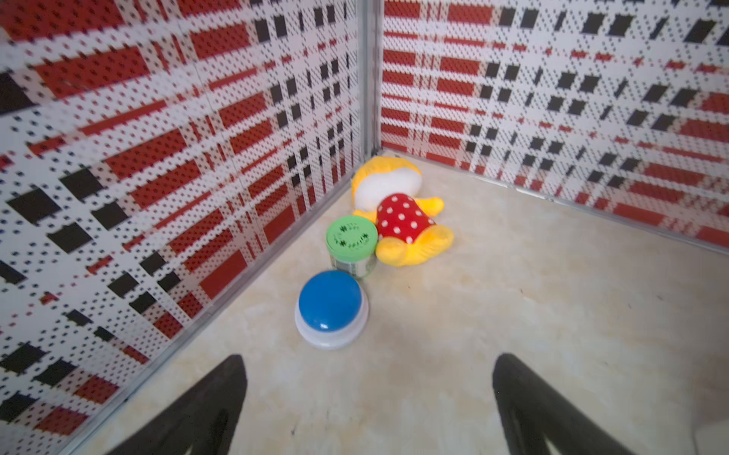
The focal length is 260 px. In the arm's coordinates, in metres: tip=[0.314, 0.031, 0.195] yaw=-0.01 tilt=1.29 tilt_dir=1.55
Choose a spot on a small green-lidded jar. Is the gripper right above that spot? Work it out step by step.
Small green-lidded jar: at (351, 240)
Where the gripper would land: below the image
Error right in the image ≈ -0.017 m
Error up in the image ≈ 0.194 m
Image right, in the arm's axes = (cos(yaw), sin(yaw)) = (cos(-0.01), sin(-0.01)) = (1.000, -0.010)
Image up, in the arm's axes = (-sin(yaw), cos(yaw)) = (0.010, 1.000)
Move = error right × image right + error up × image up = -0.017 × (1.000, -0.010) + 0.194 × (0.010, 1.000) = (-0.015, 0.194) m
Goal = tip + move = (0.314, 0.031) + (-0.015, 0.194) = (0.299, 0.225) m
Distance to move = √((-0.015)² + 0.194²) = 0.195 m
Lined up (within 0.02 m)? 0.195 ≥ 0.02, so no
